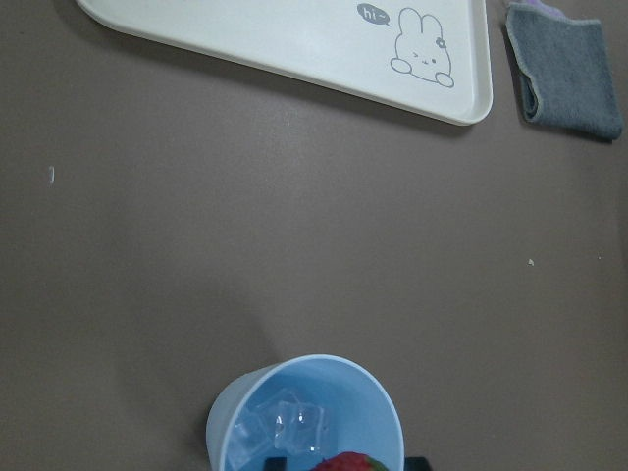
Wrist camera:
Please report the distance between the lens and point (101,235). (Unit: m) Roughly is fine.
~0.24 m.
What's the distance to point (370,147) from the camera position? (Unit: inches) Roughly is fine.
~13 in.
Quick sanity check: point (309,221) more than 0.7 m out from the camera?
No.
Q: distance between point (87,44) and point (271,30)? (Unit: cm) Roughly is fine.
~11 cm.
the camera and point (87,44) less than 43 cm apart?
Yes.
